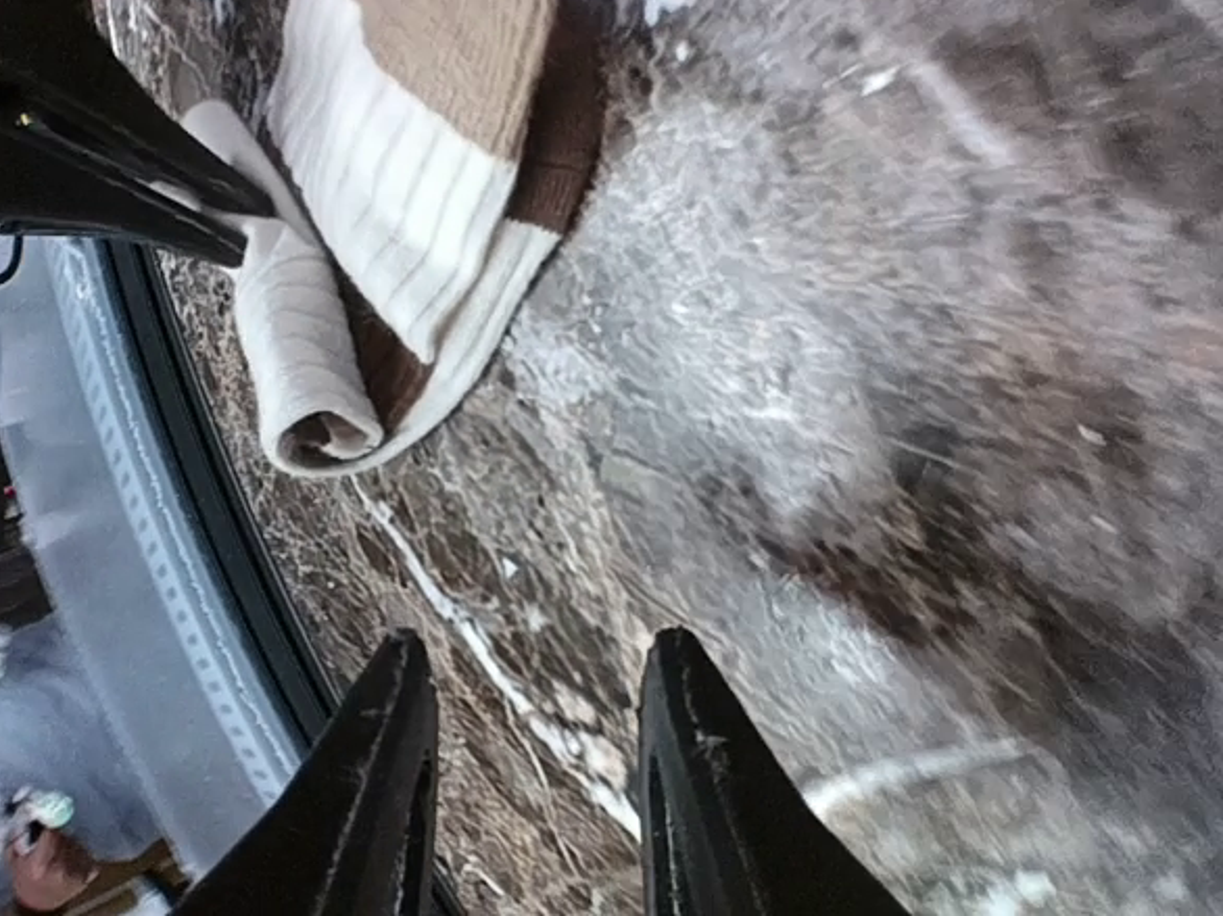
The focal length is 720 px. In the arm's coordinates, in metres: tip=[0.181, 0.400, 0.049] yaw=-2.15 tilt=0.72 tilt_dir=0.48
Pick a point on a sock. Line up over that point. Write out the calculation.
Sock: at (418, 28)
Going straight down, the gripper lands at: (696, 551)
Error right in the image ≈ -0.045 m
Error up in the image ≈ 0.083 m
Image right, in the arm's axes = (cos(yaw), sin(yaw)) = (cos(-2.15), sin(-2.15)) = (-0.547, -0.837)
Image up, in the arm's axes = (-sin(yaw), cos(yaw)) = (0.837, -0.547)
Move = error right × image right + error up × image up = -0.045 × (-0.547, -0.837) + 0.083 × (0.837, -0.547) = (0.094, -0.008) m
New position = tip + move = (0.181, 0.400) + (0.094, -0.008) = (0.275, 0.392) m
Length of the move = √(0.094² + (-0.008)²) = 0.094 m
Already lined up (within 0.02 m)? 0.094 ≥ 0.02, so no
